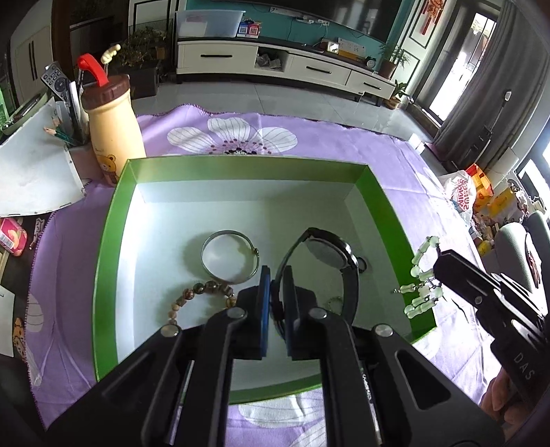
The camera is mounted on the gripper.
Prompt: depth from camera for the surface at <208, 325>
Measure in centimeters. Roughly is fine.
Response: 7 centimeters

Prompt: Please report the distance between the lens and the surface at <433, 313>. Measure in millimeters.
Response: 146 millimeters

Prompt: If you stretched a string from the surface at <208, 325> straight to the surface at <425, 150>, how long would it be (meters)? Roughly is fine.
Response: 2.26 meters

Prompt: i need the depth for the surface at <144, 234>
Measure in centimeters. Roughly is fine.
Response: 21 centimeters

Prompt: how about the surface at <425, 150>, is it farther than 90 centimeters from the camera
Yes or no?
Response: yes

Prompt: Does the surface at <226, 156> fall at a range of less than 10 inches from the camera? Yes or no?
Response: yes

